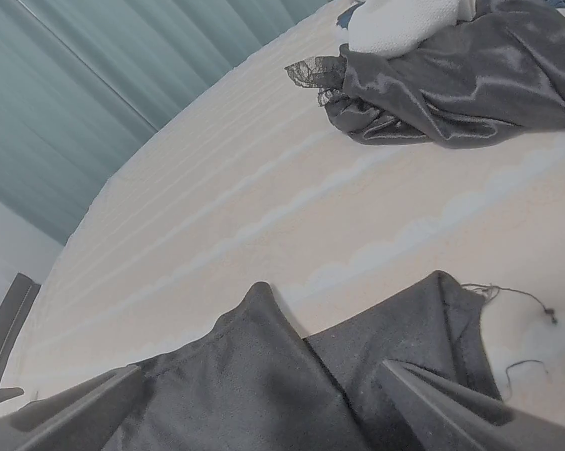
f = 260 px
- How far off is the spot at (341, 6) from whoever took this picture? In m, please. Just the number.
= 0.64
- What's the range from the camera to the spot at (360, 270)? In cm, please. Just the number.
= 14
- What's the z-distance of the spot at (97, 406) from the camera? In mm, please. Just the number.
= 54
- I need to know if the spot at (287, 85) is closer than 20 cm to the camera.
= no
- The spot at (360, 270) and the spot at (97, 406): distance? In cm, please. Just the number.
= 13
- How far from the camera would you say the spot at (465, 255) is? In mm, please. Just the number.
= 113
